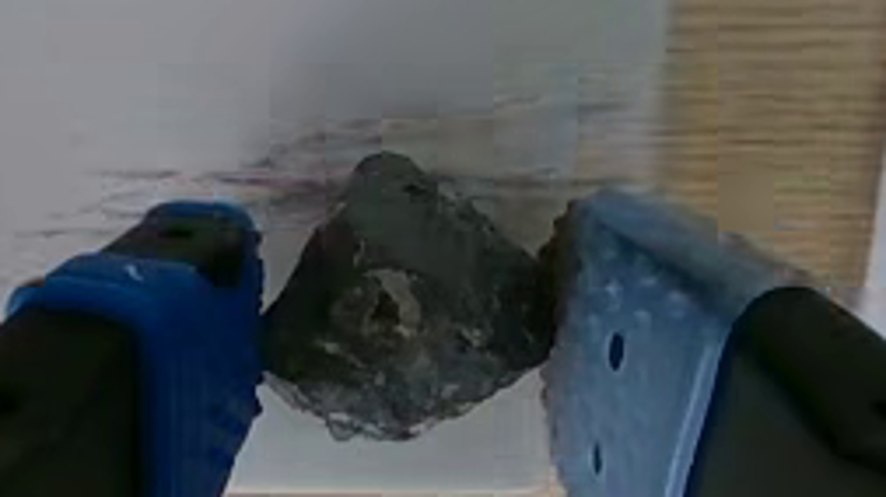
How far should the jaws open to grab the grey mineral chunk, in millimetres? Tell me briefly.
The real width of the grey mineral chunk is roughly 23 mm.

